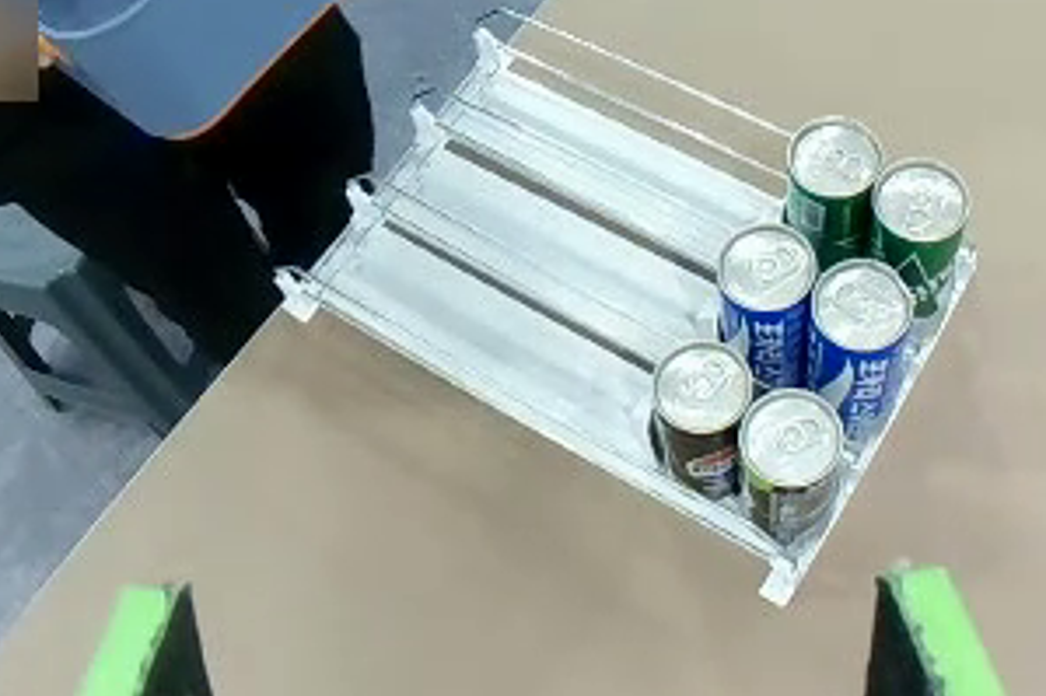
- Give your best guess for how wide the blue can near (858, 323) is. Measure in cm. Round it. Don't use digits.
- Five centimetres
- Is the blue can near (858, 323) nearer to the camera than the grey stool near (12, 267), or the other way round?
- The blue can
